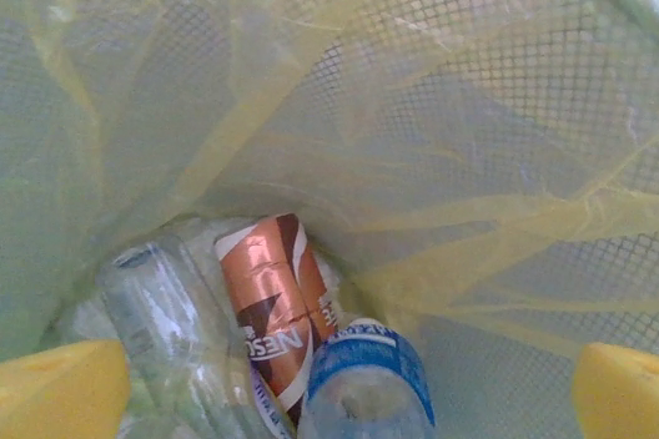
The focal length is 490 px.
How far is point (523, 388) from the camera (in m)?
0.18
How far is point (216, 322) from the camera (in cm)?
29.1
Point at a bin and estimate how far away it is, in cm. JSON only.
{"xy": [482, 81], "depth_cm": 14.1}
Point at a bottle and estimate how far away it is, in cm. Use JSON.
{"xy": [182, 341], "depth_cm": 28.5}
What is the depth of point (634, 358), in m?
0.08
